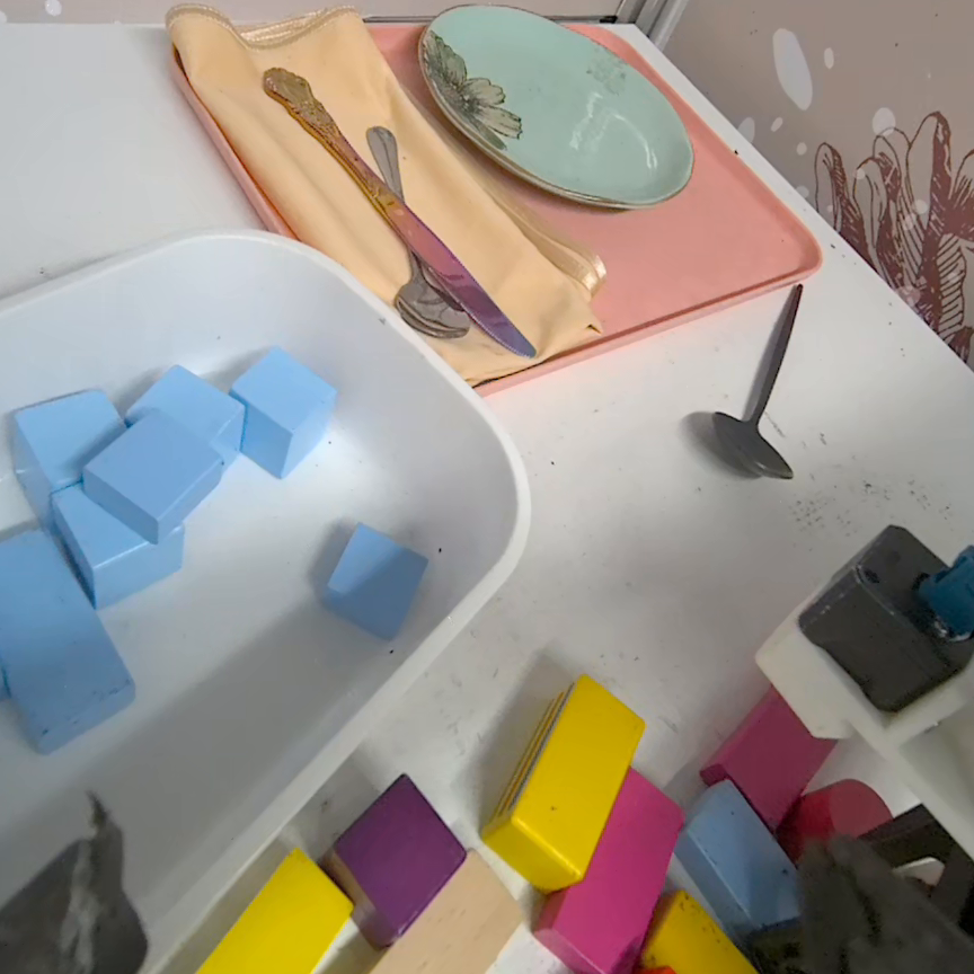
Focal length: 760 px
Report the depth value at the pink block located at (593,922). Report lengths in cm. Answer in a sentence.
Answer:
Seen from the camera, the pink block located at (593,922) lies at a depth of 23.9 centimeters.
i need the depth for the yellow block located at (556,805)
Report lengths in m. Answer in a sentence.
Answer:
The yellow block located at (556,805) sits 0.242 meters from the camera.
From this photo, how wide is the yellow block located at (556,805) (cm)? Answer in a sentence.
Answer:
The estimated width of the yellow block located at (556,805) is 3.2 centimeters.
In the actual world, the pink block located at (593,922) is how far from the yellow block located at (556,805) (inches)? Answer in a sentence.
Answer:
Taking depth into account, the pink block located at (593,922) and the yellow block located at (556,805) are 1.4 inches apart.
